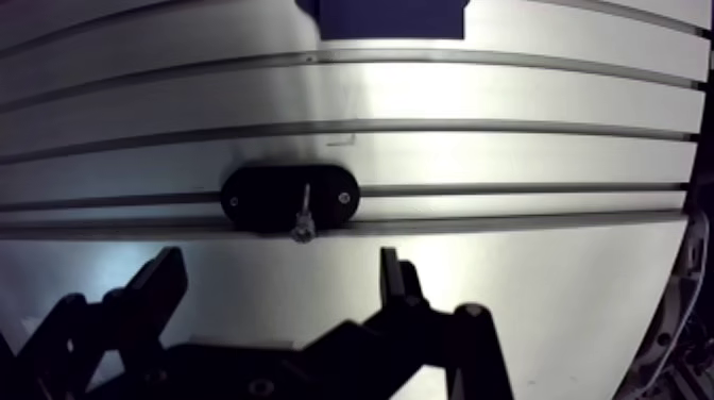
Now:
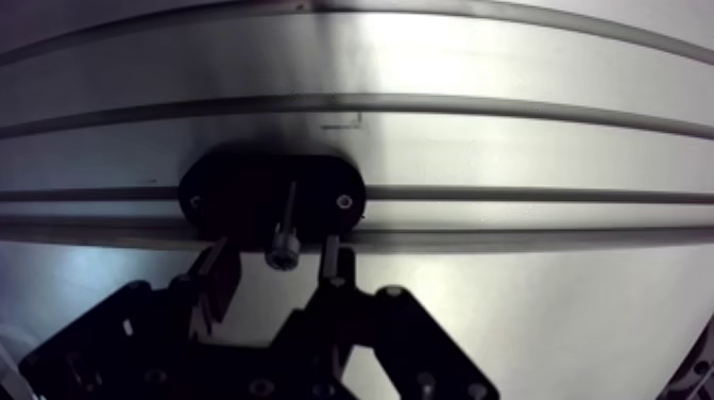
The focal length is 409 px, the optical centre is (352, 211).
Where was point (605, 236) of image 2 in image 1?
[552, 220]
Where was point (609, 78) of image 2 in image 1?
[542, 97]
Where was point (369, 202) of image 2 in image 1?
[363, 198]
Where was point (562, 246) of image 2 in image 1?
[515, 228]
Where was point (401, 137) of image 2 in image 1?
[385, 150]
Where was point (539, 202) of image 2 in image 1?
[494, 195]
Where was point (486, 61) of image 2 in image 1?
[444, 92]
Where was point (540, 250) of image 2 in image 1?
[497, 232]
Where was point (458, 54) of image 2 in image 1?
[424, 89]
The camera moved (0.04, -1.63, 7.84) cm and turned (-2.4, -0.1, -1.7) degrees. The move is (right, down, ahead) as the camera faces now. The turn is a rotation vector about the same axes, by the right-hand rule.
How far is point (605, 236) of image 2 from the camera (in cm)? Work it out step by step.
Match in image 1: (552, 220)
Lens distortion: too large to triangulate
Estimated depth ≈ 22.7 cm
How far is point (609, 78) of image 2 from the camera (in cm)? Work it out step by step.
Match in image 1: (542, 97)
Lens distortion: too large to triangulate
Estimated depth ≈ 18.1 cm
